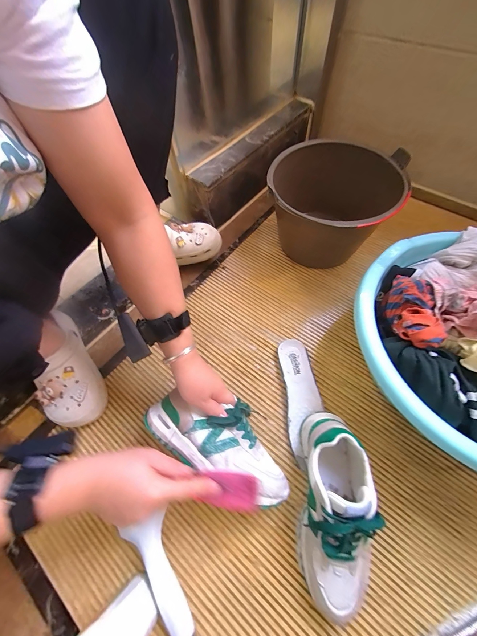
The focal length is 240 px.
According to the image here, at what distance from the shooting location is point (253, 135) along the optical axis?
64.1cm

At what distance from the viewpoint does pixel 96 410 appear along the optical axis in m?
0.440

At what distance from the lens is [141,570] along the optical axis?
362 millimetres

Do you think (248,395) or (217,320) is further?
(217,320)

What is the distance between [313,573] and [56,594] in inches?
14.99

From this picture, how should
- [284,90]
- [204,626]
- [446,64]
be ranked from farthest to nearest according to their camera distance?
[284,90], [446,64], [204,626]

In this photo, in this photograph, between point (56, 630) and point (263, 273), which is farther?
point (263, 273)

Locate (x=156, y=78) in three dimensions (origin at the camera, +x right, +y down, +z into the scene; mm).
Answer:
(-110, -322, 326)

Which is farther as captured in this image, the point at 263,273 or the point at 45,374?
the point at 263,273

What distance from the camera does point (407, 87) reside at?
2.179 feet

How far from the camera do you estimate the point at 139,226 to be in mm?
281

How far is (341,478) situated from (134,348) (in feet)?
1.216

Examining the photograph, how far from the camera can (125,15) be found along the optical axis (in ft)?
0.896

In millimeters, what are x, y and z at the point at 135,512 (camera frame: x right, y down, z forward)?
(-118, 222, 278)

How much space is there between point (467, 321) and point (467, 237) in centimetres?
16.3

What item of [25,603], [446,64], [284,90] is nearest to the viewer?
[25,603]

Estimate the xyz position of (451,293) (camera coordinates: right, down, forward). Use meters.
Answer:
(0.306, -0.036, 0.349)

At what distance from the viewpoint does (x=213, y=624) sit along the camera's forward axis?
0.333 meters

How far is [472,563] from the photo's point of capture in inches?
13.52

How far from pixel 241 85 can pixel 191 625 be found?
1.248 meters

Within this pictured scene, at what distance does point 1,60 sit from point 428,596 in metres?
0.713

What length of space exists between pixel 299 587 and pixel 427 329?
0.403m

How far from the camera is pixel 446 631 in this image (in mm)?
310
